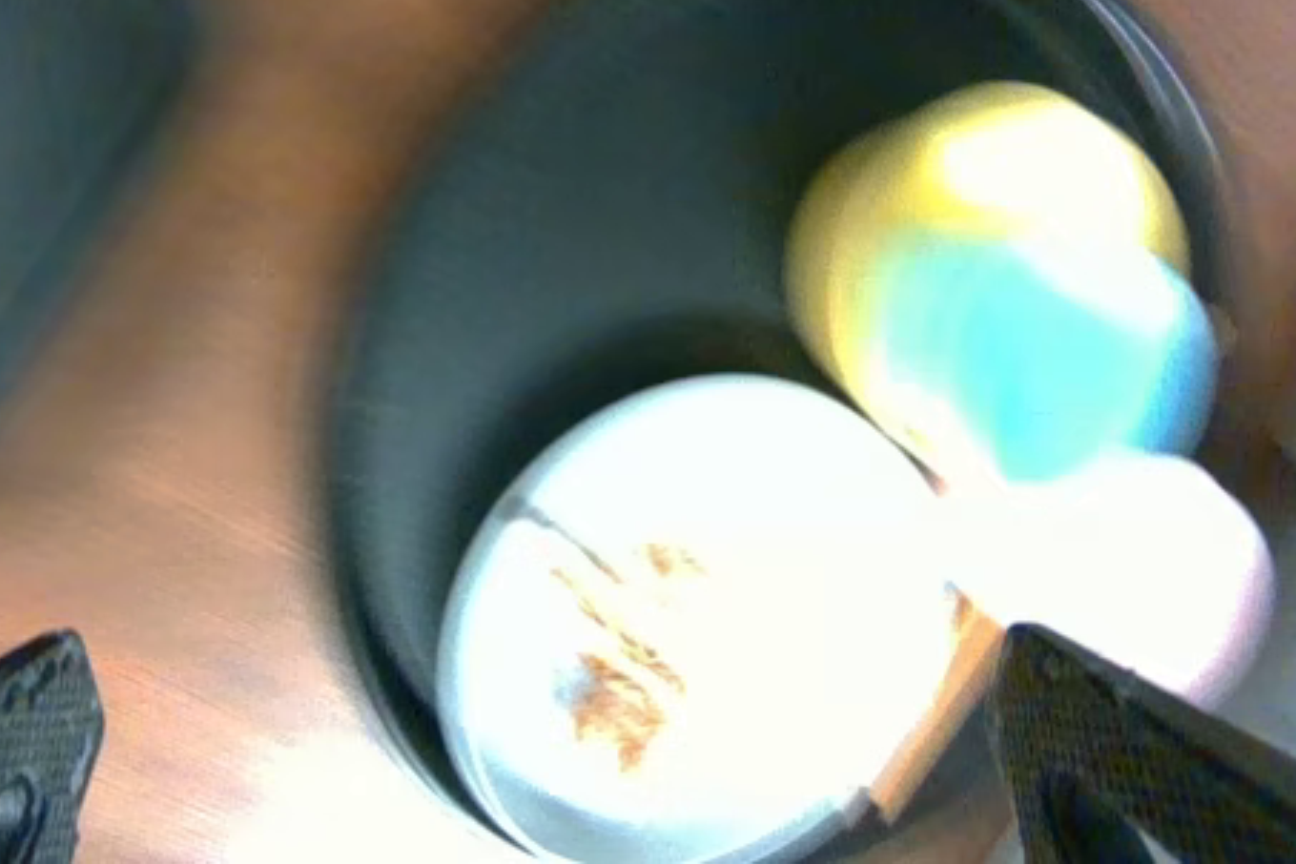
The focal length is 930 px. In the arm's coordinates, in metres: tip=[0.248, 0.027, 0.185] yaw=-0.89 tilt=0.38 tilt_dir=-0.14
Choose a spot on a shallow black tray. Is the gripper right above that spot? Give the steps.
Shallow black tray: at (570, 287)
Going straight down, the gripper lands at: (367, 337)
Offset right in the image ≈ 0.065 m
Offset up in the image ≈ 0.013 m
Image right, in the arm's axes = (cos(yaw), sin(yaw)) = (cos(-0.89), sin(-0.89)) = (0.629, -0.777)
Image up, in the arm's axes = (-sin(yaw), cos(yaw)) = (0.777, 0.629)
Move = offset right × image right + offset up × image up = 0.065 × (0.629, -0.777) + 0.013 × (0.777, 0.629) = (0.051, -0.042) m
Target = tip + move = (0.248, 0.027) + (0.051, -0.042) = (0.299, -0.015) m
Length of the move = √(0.051² + (-0.042)²) = 0.066 m
Lined up (within 0.02 m)? 0.066 ≥ 0.02, so no
